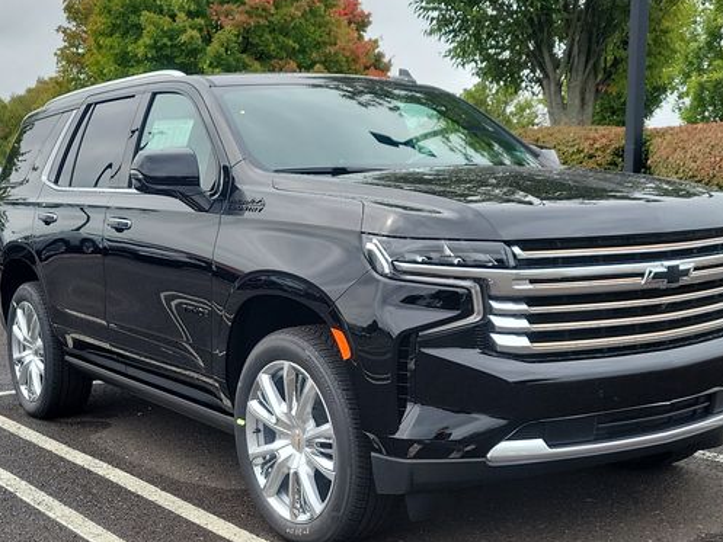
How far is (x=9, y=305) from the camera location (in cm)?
646

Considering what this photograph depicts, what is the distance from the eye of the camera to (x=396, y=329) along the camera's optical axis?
329cm

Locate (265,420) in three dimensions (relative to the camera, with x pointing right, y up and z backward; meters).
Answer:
(-0.38, -0.59, -3.90)

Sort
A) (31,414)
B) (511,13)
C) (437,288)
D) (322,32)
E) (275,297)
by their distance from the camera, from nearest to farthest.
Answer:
(437,288), (275,297), (31,414), (511,13), (322,32)

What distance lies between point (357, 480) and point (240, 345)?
93 centimetres

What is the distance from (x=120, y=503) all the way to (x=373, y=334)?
1.75m

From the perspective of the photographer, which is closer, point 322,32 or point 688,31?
point 322,32

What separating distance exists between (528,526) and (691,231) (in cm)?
135

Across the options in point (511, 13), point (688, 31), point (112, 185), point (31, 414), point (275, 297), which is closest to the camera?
point (275, 297)

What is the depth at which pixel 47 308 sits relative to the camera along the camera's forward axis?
5797mm

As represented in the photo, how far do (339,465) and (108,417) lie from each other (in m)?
2.98

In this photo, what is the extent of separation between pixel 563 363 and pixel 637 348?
336 mm

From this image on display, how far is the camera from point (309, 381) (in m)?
3.68

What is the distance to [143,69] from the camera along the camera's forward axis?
3311cm

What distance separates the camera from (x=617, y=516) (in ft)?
13.3

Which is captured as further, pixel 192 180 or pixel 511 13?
pixel 511 13

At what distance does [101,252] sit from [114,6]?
3123 cm

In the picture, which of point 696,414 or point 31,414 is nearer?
point 696,414

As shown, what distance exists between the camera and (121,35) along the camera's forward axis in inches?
1351

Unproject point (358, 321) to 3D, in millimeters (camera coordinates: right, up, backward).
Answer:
(-10, -174, -3391)

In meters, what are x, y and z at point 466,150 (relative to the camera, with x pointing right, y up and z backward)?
(0.51, 0.59, -4.83)

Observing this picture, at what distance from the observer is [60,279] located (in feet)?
18.2

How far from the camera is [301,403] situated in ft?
12.2
